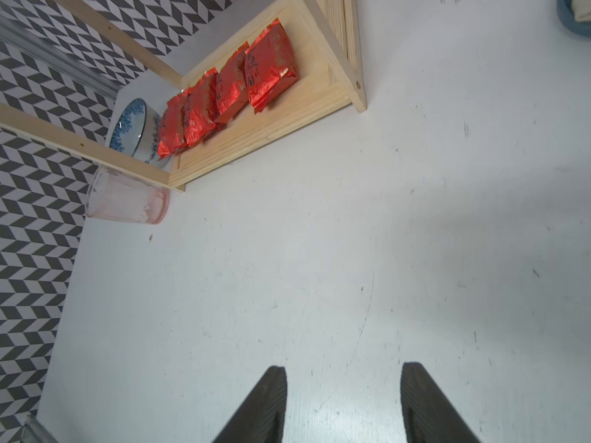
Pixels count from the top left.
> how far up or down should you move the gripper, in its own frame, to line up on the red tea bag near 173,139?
4.0 cm up
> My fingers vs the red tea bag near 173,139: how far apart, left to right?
21.6 cm left
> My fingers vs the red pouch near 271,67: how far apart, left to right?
5.6 cm left
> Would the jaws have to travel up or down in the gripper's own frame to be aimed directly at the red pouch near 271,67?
Up
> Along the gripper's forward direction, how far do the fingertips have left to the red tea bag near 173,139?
About 29.9 cm
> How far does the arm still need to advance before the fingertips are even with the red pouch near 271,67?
About 22.8 cm
